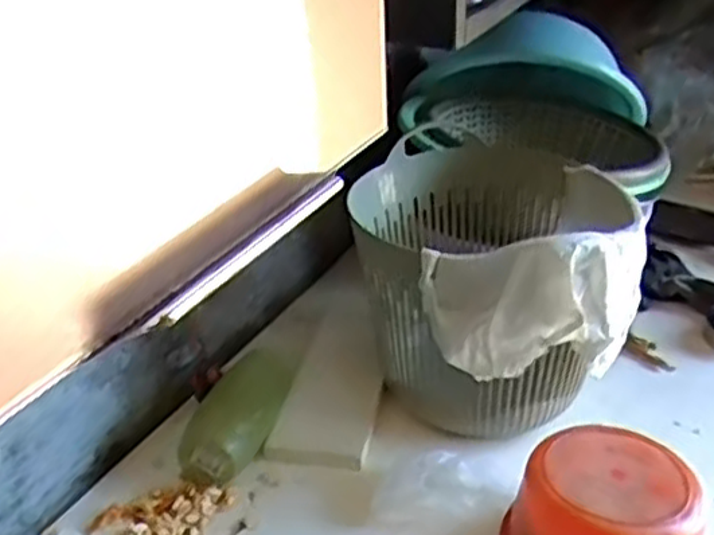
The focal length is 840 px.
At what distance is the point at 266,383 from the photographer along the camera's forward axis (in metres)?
0.861

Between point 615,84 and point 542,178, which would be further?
point 615,84

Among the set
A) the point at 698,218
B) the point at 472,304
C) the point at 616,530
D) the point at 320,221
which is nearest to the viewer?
the point at 616,530

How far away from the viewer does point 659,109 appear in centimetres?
127.8

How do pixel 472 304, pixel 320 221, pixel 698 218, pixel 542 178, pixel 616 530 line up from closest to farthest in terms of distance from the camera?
pixel 616 530 → pixel 472 304 → pixel 542 178 → pixel 320 221 → pixel 698 218

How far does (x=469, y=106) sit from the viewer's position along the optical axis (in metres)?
1.254

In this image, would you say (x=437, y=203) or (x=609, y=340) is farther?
(x=437, y=203)

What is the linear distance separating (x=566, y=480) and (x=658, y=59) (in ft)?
2.733

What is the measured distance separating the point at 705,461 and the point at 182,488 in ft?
1.682

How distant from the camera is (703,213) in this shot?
4.048 ft

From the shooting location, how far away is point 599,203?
849mm

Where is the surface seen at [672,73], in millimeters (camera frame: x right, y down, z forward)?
(487, -300, 1276)

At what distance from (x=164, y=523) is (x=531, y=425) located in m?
0.357

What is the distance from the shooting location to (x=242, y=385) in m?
0.842

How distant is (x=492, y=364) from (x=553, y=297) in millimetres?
84

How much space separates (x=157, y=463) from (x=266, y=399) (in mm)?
137

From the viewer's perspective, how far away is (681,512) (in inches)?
24.73

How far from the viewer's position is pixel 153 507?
78.6cm

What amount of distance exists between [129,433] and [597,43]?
751mm

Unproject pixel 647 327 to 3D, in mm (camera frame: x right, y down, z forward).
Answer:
(343, 71, 979)

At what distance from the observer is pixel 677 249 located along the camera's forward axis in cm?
111.9

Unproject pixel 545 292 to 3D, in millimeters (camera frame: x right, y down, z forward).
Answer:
(156, 21, 691)

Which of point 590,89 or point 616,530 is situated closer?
point 616,530
